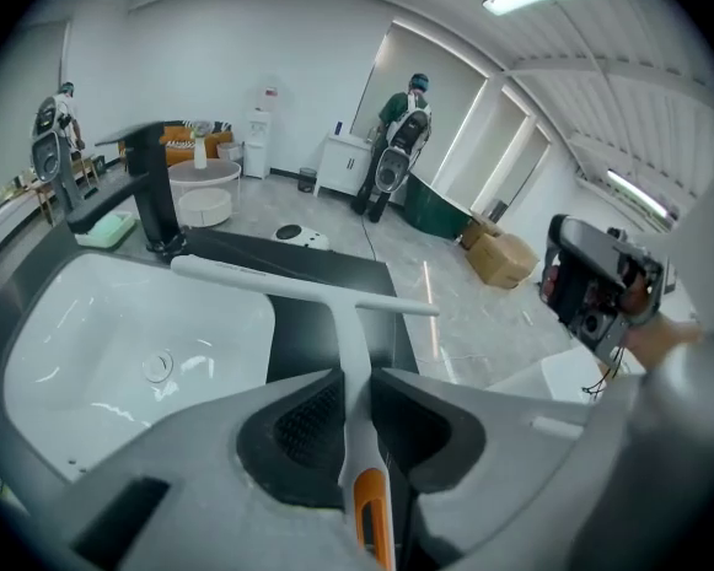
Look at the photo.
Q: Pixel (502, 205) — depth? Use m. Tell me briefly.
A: Approximately 3.16 m.
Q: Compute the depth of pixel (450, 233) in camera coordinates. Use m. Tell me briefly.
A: Looks like 2.84 m.
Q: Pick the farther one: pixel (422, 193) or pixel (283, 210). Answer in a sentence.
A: My answer is pixel (422, 193).
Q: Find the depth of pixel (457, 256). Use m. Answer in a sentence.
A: I'd say 2.59 m.
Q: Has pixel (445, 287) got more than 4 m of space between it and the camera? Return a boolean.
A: False
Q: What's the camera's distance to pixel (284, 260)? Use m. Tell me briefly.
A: Roughly 0.29 m.
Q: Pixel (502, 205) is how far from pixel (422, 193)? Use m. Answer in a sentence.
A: That's roughly 2.32 m.
